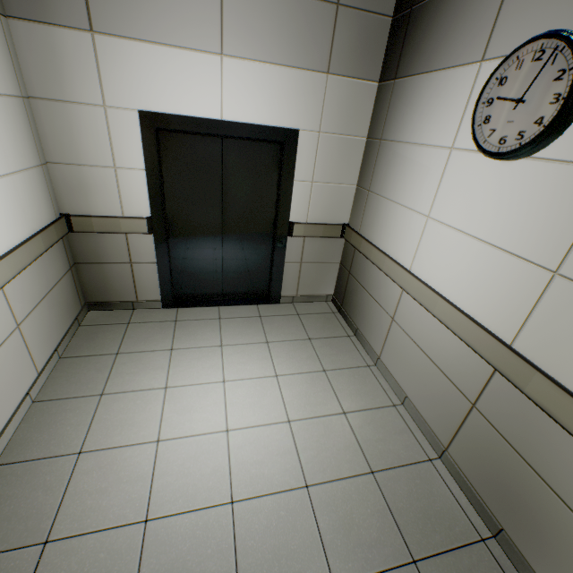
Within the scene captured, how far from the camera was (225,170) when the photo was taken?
10.1 feet

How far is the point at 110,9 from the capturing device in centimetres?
222

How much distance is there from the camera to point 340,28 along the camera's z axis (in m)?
2.62

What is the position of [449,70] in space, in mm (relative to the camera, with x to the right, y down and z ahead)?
(1174, -1554, 2059)

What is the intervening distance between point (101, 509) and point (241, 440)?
91 centimetres

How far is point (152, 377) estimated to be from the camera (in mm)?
2617

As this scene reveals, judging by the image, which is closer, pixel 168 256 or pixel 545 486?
pixel 545 486

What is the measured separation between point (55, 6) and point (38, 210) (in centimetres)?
153

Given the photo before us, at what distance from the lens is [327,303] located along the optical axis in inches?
160

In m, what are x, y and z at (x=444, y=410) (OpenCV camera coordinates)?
(1.20, 0.95, 2.18)

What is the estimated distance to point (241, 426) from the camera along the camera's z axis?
2.29m

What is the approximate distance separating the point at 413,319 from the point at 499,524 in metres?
1.41

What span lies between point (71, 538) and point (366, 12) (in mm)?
4461

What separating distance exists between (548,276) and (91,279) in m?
3.93

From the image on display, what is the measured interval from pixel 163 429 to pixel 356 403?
5.36 ft

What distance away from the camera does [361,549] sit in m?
1.68

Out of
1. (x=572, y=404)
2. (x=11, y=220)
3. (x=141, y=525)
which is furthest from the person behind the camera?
(x=11, y=220)

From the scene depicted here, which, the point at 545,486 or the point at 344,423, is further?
the point at 344,423

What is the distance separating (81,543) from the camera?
1.58 meters

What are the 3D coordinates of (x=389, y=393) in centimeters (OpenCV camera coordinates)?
(99, 103, 275)

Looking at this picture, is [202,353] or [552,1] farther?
[202,353]

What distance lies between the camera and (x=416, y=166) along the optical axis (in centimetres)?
241

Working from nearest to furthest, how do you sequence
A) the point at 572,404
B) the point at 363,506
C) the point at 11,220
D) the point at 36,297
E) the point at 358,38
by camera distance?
1. the point at 572,404
2. the point at 363,506
3. the point at 11,220
4. the point at 36,297
5. the point at 358,38
